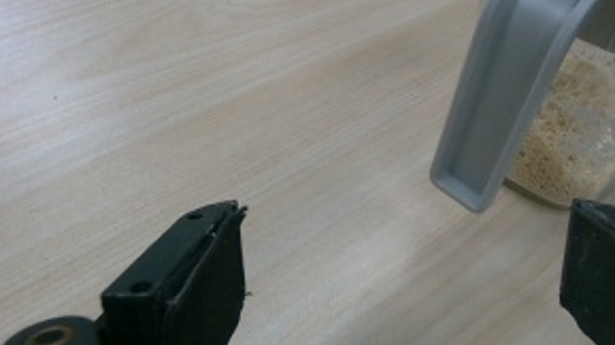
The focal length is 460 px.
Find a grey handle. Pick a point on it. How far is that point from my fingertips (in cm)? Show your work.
Where the fingertips would meet: pixel (407, 224), depth: about 11.4 cm
Grey handle: pixel (541, 3), depth: about 11.0 cm
Forward = object depth - fingertip depth = 11.0 - 11.4 = -0.4 cm
Right of the fingertips: about 3.2 cm
Down from the fingertips: about -5.3 cm
Distance = sqrt(forward^2 + right^2 + down^2) = sqrt((-0.4)^2 + 3.2^2 + (-5.3)^2) = 6.2 cm
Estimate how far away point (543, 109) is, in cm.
15.4
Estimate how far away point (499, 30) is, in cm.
11.5
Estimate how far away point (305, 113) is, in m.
0.200
